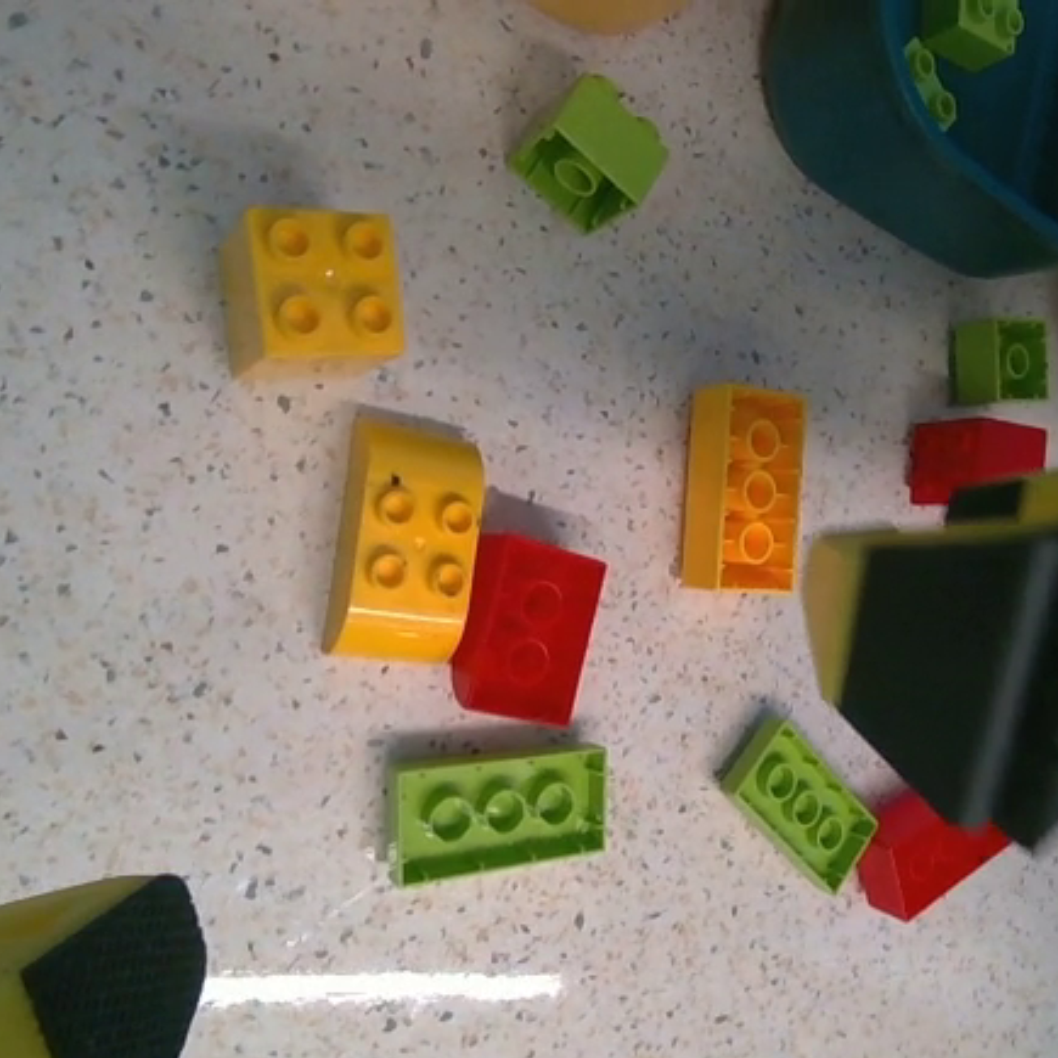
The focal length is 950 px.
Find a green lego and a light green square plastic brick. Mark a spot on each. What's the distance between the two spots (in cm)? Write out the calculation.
Green lego: pixel (592, 159), depth ~ 24.8 cm
Light green square plastic brick: pixel (468, 815), depth ~ 26.1 cm
Gap in the image plane ~ 17.9 cm
Depth gap = 26.1 - 24.8 = 1.3 cm
Straight-line distance = sqrt(gap in the image plane**2 + depth gap**2) = sqrt(17.9**2 + 1.3**2) = 17.9 cm
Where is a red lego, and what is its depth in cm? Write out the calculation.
Position in the image: (536, 589)
Opposite edges: (506, 715), (544, 547)
Span in the image = sqrt((544 - 506)**2 + (715 - 547)**2) = 172 px
True span ~ 4.6 cm
Distance from the camera = focal length * true span / span in the image = 950 * 4.6 / 172 = 25.4 cm
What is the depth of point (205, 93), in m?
0.226
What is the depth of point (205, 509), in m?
0.231
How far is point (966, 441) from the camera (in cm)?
34.0
